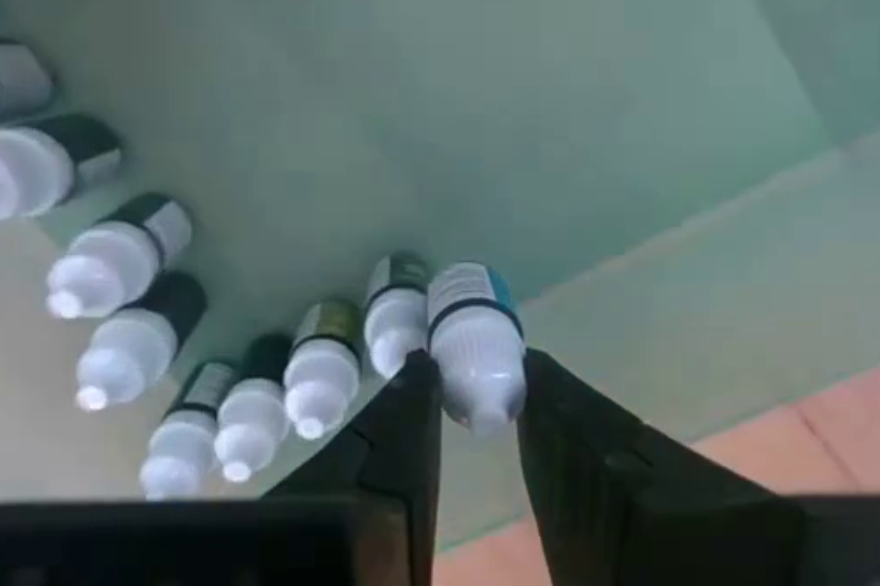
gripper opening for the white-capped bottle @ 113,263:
0.7 in.
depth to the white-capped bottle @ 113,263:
4.8 in.
